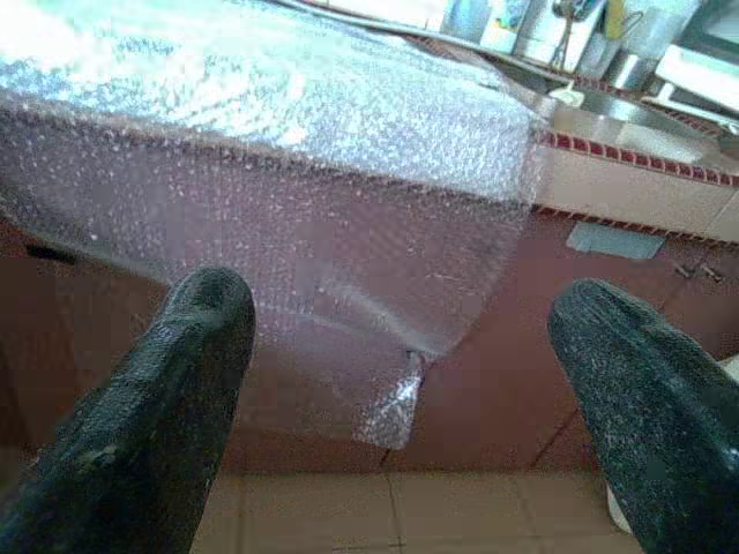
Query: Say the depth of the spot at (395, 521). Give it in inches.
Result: around 33.8 in
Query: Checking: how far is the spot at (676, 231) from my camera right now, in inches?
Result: around 21.6 in
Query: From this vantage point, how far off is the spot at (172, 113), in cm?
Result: around 35.6 cm
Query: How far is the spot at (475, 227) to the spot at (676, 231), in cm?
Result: around 27.2 cm
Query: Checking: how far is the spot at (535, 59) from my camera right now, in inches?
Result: around 38.1 in
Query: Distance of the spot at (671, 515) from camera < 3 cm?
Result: no
